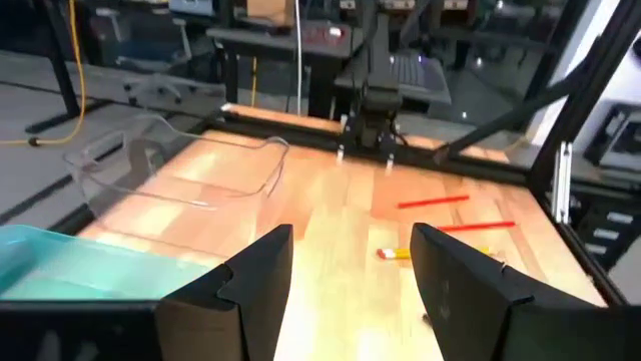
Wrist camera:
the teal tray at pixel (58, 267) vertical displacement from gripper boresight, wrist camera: Down by 15.5 cm.
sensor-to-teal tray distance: 35.9 cm.
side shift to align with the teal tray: Left by 30.8 cm.
